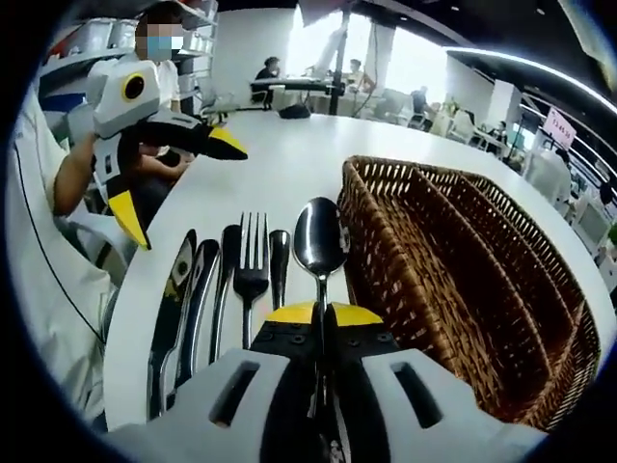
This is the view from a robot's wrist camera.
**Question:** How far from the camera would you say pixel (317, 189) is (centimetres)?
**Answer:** 23.7 centimetres.

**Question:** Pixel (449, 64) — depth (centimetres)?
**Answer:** 305.5 centimetres.

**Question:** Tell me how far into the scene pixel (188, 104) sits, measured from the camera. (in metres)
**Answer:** 2.210 metres.

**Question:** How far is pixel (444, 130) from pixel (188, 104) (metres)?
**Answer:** 4.219 metres.

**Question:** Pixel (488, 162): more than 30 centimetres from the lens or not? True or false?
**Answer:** True.

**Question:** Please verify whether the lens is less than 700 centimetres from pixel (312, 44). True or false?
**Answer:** True.

